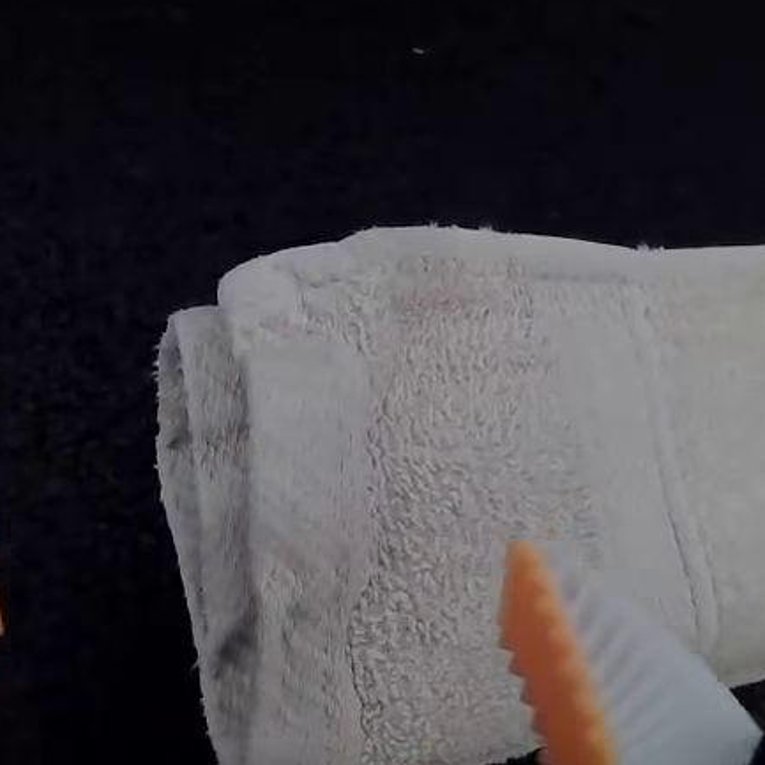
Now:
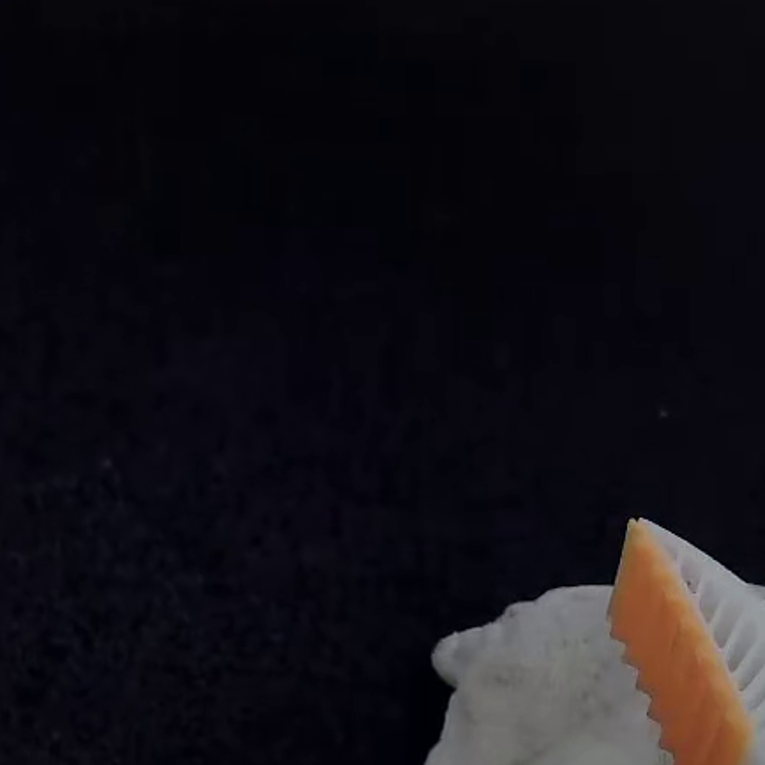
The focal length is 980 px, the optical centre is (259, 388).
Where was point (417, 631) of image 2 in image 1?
[71, 372]
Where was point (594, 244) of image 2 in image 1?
out of view
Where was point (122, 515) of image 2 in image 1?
out of view
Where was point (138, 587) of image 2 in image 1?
out of view
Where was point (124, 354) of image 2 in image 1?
out of view
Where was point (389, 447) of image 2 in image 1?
[25, 141]
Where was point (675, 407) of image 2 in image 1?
[434, 44]
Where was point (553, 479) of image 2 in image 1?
[257, 146]
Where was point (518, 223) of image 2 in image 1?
out of view
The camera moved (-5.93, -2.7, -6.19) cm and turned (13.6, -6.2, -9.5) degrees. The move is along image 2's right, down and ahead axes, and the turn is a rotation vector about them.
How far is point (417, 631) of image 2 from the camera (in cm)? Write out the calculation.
In image 1: (71, 372)
Lens distortion: too large to triangulate
Depth by eye ≈ 24.2 cm
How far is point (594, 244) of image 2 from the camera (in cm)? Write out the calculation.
In image 1: out of view, so can't triangulate
Depth by eye ≈ 32.9 cm
